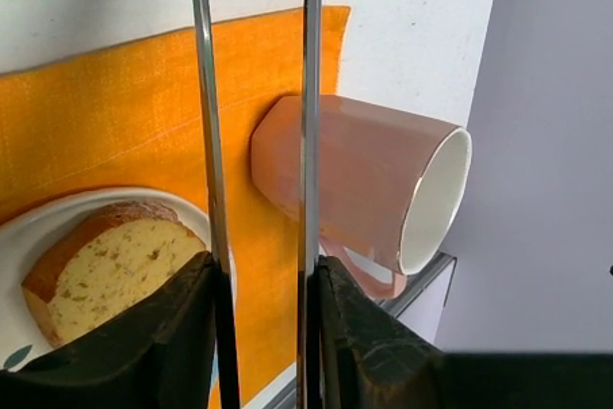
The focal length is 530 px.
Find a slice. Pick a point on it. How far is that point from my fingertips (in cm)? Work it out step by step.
Where the fingertips would meet: pixel (268, 266), depth: about 14.9 cm
Slice: pixel (127, 248), depth: about 22.5 cm
Ahead = object depth - fingertip depth = 22.5 - 14.9 = 7.6 cm
Right of the fingertips: about -6.2 cm
Down from the fingertips: about 0.1 cm
Total distance = sqrt(ahead^2 + right^2 + down^2) = sqrt(7.6^2 + (-6.2)^2 + 0.1^2) = 9.8 cm
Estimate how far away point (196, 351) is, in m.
0.098
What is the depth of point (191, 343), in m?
0.092
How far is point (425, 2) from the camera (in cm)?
43.8
